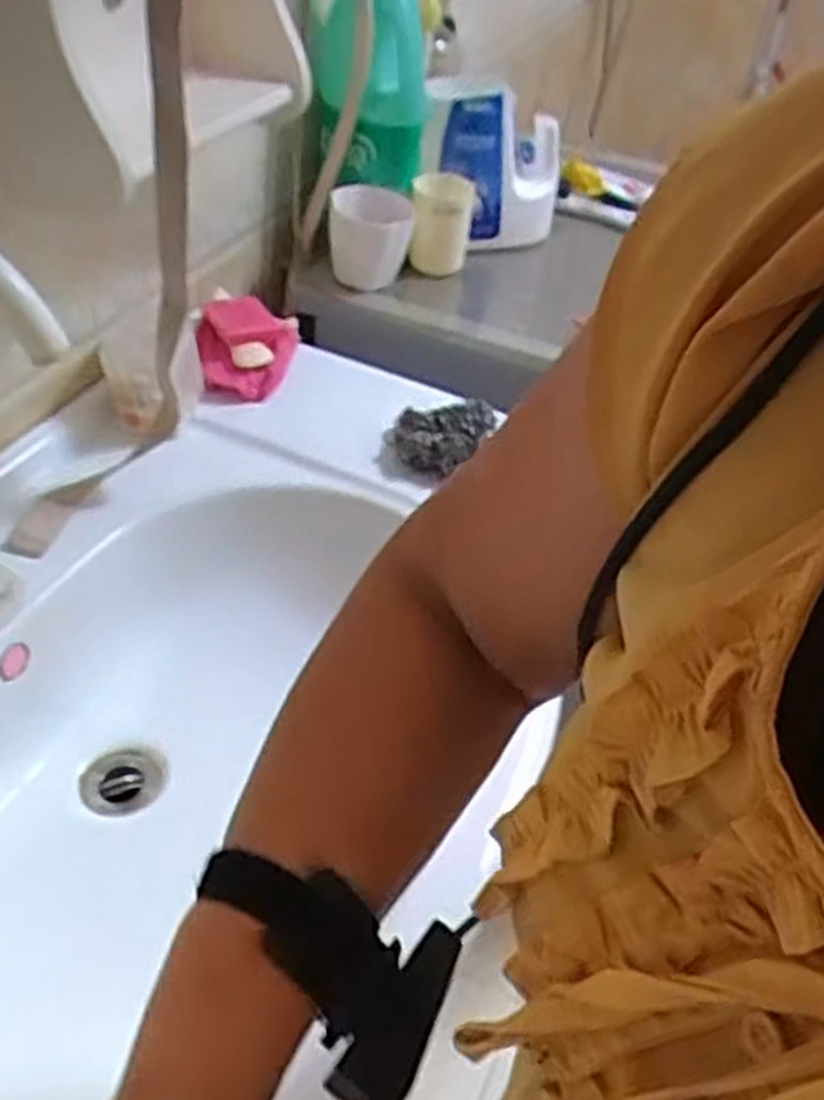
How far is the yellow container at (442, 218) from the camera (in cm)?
108.1
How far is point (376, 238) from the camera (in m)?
1.014
